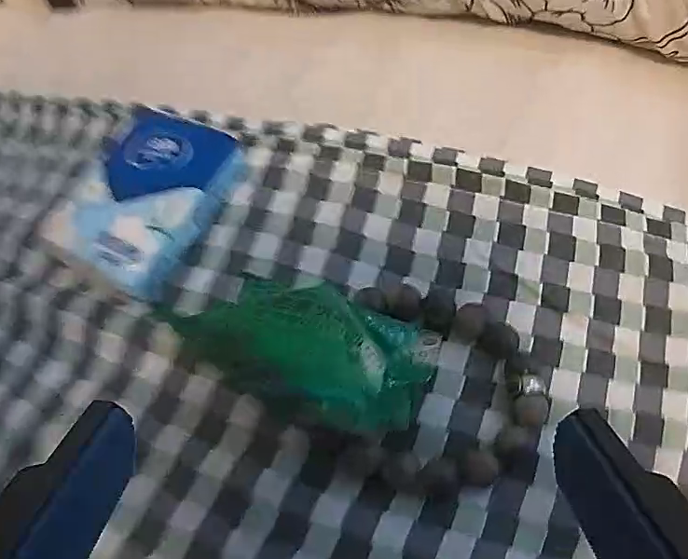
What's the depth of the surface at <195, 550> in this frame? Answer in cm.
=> Somewhere near 15.2 cm.
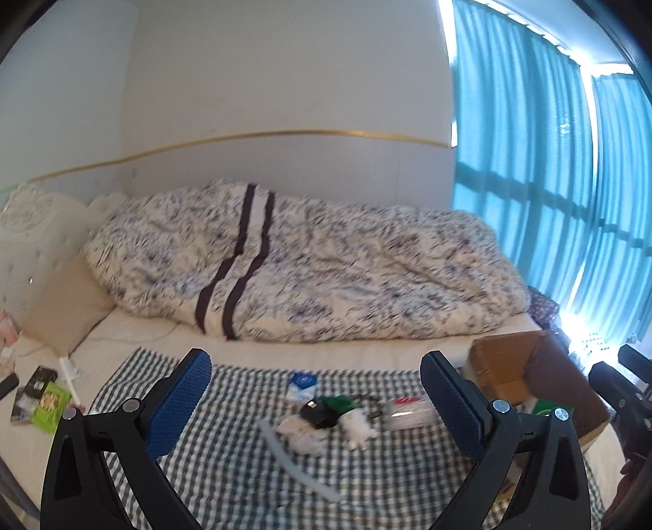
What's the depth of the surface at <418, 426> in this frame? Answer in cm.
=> Somewhere near 38.7 cm.
